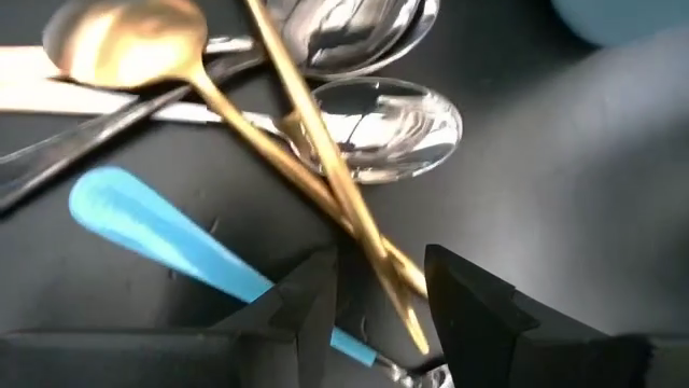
Looking through the camera, point (x=379, y=170) is about 10.6 centimeters away.
A straight line from point (x=379, y=170) to point (x=645, y=219) would be 15.0 centimeters long.
Point (x=58, y=255) and point (x=289, y=122) are 6.8 centimeters apart.
